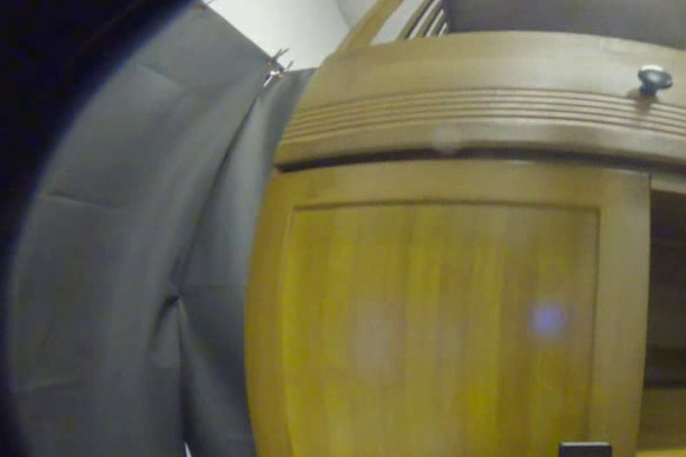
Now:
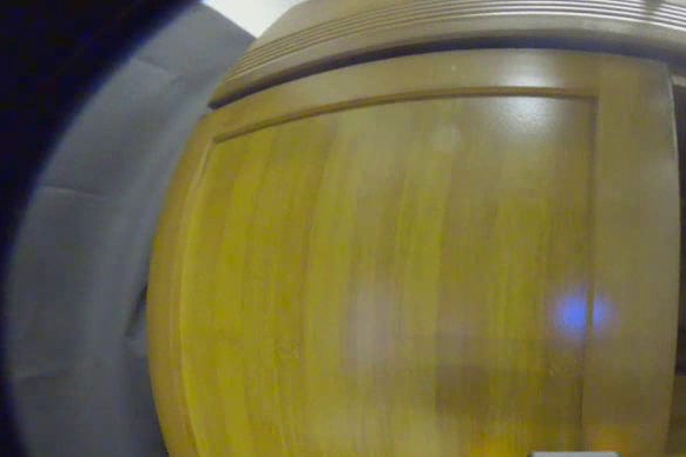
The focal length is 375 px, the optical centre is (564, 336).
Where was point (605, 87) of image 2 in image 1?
[600, 200]
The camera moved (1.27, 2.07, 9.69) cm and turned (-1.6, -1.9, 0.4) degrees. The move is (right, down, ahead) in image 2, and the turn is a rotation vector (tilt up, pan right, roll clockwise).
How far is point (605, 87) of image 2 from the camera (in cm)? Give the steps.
In image 1: (600, 200)
Lens distortion: too large to triangulate
Depth ~ 13.9 cm
